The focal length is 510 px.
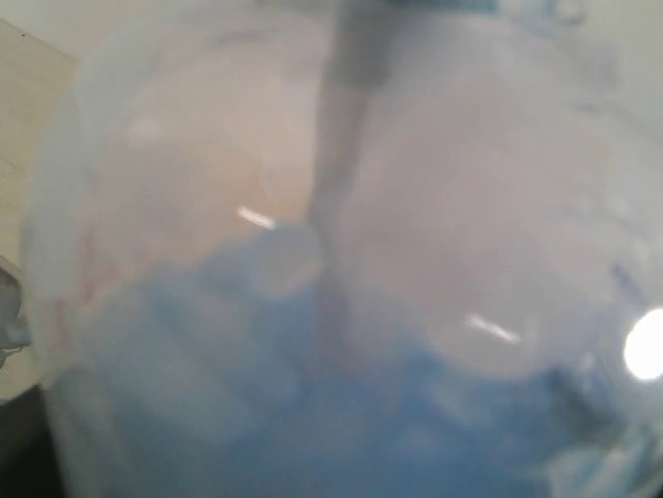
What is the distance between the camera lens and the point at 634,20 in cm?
31.6

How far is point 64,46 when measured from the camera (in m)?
0.421

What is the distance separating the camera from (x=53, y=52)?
40.5 centimetres

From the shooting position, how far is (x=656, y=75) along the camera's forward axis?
32.3 centimetres

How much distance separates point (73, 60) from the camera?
409 mm

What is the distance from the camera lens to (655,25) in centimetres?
31.5

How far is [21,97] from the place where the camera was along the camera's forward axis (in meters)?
0.340

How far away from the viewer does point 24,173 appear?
0.936ft

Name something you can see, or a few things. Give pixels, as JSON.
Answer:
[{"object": "bottle", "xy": [311, 209]}]
